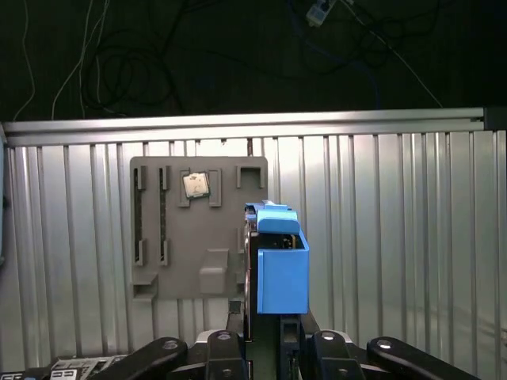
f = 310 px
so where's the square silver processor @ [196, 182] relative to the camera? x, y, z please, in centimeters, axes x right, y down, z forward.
(-8.5, -1.7, 46.3)

